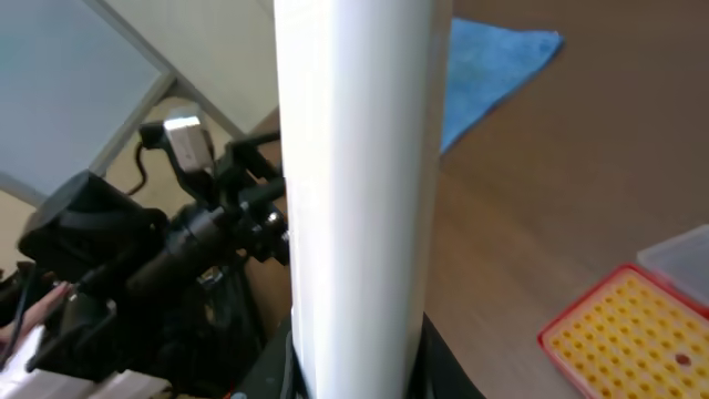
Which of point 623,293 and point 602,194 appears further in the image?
point 602,194

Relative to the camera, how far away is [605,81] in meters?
0.41

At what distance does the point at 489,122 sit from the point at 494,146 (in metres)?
0.04

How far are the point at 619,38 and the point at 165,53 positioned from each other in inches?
57.52

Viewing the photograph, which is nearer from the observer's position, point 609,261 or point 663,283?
point 663,283

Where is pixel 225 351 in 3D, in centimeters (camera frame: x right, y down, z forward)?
(-13.6, 16.0, 38.8)

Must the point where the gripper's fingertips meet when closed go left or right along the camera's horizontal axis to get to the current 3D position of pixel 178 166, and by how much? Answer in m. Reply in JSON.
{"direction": "left", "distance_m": 0.132}

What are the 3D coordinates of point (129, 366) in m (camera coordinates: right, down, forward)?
(-0.204, 0.150, 0.329)

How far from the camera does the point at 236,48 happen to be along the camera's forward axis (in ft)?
4.75

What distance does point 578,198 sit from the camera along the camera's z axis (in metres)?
0.35

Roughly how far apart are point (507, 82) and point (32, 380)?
0.60 m

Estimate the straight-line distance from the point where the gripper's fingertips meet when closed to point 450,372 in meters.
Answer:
0.03

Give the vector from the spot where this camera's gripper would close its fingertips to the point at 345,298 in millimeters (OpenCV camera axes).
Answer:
(-2, -18, -36)

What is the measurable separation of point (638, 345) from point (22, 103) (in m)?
1.64

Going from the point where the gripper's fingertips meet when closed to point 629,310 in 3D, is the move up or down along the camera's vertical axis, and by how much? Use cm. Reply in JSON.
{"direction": "down", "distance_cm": 3.7}

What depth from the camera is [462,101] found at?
0.53m

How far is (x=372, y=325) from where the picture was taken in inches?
2.46

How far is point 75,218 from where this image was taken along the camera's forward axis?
0.866 ft

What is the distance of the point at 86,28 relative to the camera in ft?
4.05

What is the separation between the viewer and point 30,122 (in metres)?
1.21

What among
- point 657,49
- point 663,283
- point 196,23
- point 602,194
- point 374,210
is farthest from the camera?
point 196,23

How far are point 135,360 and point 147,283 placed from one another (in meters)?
0.08

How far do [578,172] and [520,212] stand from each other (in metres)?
0.07

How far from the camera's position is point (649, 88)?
0.38 meters

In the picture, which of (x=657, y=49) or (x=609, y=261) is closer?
(x=609, y=261)

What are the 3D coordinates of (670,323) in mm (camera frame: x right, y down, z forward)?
(197, 74, 223)

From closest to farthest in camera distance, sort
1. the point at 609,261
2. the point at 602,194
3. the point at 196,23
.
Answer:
the point at 609,261, the point at 602,194, the point at 196,23
